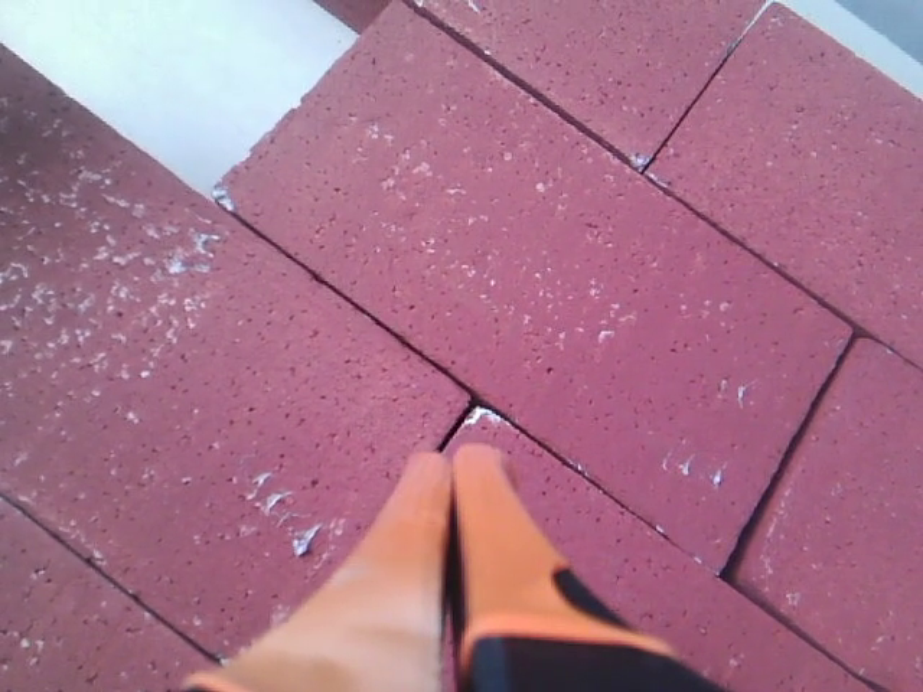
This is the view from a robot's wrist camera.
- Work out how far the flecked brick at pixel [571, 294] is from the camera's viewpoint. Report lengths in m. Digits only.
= 0.280
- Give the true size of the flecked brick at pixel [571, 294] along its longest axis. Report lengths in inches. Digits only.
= 9.1
